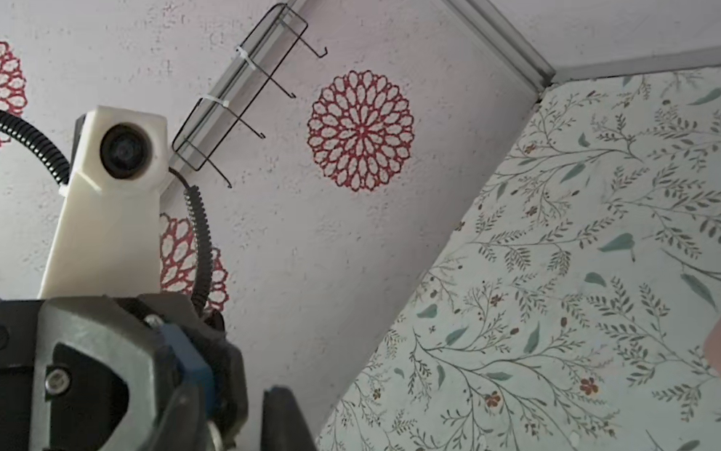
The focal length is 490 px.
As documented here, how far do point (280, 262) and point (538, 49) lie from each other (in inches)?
19.43

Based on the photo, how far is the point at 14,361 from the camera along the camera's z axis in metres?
0.15

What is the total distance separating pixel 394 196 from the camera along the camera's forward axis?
791 millimetres

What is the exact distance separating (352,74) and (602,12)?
12.33 inches

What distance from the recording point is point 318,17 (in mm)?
692

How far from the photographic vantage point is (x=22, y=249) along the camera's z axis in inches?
22.77

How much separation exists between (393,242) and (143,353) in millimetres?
696

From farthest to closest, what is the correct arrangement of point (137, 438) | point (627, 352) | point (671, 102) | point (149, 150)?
1. point (671, 102)
2. point (627, 352)
3. point (149, 150)
4. point (137, 438)

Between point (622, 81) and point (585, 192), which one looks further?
point (622, 81)

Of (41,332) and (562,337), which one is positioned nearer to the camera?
(41,332)

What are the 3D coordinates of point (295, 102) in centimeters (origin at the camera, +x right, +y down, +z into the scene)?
(-9.5, -16.9, 70.0)

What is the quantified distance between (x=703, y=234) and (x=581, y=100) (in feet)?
0.86

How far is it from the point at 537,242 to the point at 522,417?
0.18 m

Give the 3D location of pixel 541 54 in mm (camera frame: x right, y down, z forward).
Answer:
(265, -249, 804)

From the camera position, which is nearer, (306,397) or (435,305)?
(435,305)

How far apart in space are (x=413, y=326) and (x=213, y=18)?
18.56 inches

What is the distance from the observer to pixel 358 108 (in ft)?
2.44

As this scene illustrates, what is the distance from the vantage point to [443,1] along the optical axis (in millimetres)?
770

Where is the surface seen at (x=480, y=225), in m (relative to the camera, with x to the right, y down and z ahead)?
(0.148, -0.007, 0.714)

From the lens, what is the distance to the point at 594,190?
0.61m

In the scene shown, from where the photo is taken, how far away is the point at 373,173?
0.77m

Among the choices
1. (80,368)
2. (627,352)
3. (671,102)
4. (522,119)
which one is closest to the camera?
(80,368)

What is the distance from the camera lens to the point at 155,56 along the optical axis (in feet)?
1.99
